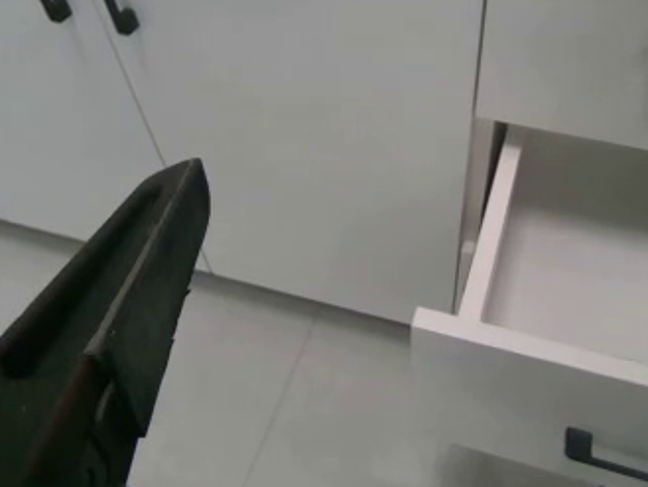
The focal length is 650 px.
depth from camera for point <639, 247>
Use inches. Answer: 27.1 in
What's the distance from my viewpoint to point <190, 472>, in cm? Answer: 95.5 cm
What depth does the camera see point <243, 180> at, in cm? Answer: 78.1 cm
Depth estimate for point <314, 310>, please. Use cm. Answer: 106.9 cm
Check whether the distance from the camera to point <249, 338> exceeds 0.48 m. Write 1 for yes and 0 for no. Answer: 1
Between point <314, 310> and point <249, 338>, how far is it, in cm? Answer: 10.9 cm
